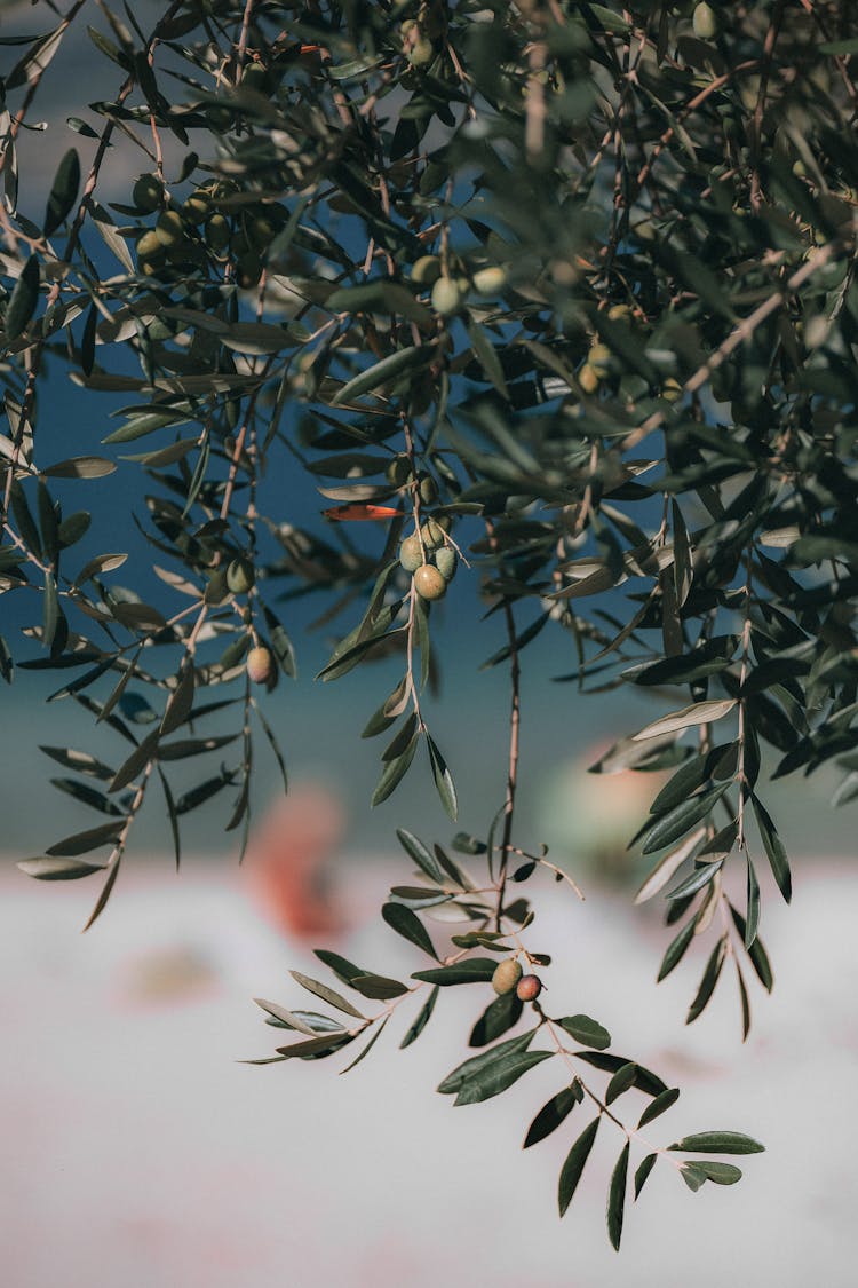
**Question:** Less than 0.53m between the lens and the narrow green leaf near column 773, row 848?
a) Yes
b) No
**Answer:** b

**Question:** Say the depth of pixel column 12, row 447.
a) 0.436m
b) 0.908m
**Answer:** b

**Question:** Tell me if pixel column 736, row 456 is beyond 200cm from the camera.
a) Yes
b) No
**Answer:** b

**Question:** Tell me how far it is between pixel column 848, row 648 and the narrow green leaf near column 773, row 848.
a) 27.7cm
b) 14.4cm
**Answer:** b

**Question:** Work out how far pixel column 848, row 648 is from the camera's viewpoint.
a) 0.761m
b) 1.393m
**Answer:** a

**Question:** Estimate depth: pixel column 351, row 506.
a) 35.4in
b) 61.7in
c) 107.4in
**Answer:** a

